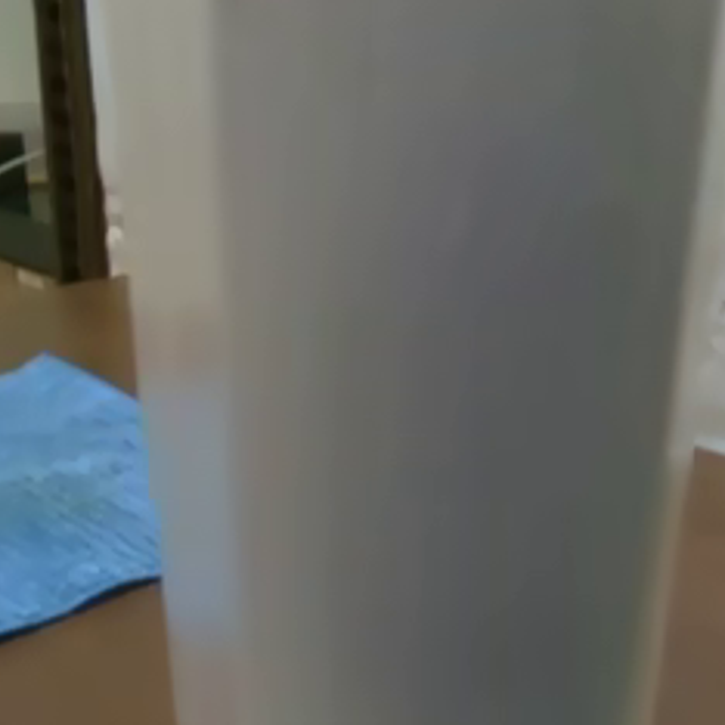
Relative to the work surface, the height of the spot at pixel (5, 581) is 0 millimeters.
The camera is 223 millimeters above the work surface.
